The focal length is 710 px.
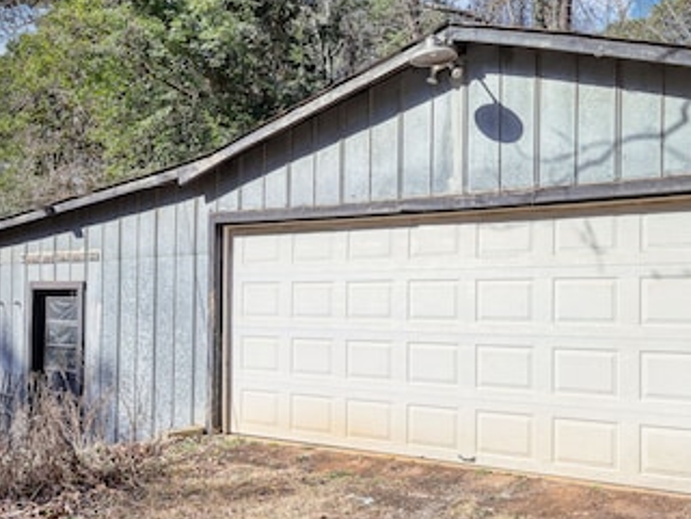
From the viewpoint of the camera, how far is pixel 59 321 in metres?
9.01

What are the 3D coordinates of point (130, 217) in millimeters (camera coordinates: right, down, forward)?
(-2290, -442, 8141)

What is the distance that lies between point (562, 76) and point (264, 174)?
10.2ft

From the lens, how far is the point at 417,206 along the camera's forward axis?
5983mm

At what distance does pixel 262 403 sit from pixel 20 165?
46.8 feet

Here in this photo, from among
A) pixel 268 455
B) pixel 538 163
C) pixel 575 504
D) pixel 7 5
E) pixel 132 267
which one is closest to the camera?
pixel 575 504

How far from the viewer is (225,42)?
12981 mm

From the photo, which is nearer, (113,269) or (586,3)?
(113,269)

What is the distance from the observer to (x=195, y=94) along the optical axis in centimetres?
1363

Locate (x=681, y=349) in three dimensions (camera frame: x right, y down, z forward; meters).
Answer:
(2.32, 0.62, 4.62)

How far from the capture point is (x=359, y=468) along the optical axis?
5762 millimetres

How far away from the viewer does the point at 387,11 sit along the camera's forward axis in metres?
13.1

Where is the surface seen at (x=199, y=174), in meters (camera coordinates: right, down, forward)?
(-1.41, -0.84, 7.39)

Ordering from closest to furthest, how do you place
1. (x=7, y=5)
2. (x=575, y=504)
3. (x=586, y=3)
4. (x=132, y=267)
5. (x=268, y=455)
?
(x=575, y=504) → (x=268, y=455) → (x=132, y=267) → (x=586, y=3) → (x=7, y=5)

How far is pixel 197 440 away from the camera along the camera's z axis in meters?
7.02

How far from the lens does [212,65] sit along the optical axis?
1330 cm

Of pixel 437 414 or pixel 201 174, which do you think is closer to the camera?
pixel 437 414

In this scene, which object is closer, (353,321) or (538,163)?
(538,163)

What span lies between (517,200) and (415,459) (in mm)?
2356

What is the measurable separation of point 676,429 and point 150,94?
38.3 feet

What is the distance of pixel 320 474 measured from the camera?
18.4ft

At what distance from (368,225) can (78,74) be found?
11812 mm

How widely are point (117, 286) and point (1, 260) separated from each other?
2413mm
